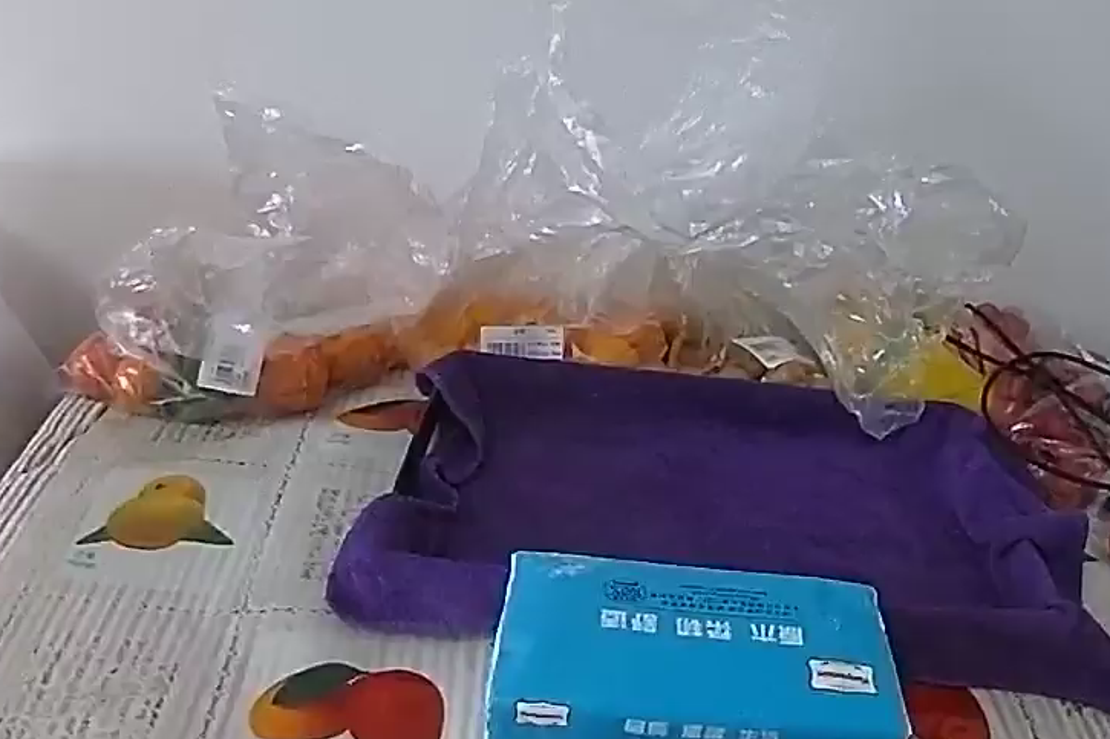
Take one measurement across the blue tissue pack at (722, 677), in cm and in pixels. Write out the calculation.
Actual size: about 15.3 cm
Edge pixels: (490, 670), (899, 683)
Size in the image = sqrt((899 - 490)^2 + (683 - 670)^2) = 409 px
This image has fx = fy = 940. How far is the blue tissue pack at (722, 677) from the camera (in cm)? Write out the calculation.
Distance = focal length * actual size / size in the image = 940 * 15.3 / 409 = 35.2 cm
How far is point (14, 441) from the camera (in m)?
0.563
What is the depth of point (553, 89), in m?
0.412
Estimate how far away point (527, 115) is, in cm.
45.9
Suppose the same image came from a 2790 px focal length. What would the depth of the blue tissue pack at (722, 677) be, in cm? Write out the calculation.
Distance = focal length * actual size / size in the image = 2790 * 15.3 / 409 = 104.4 cm
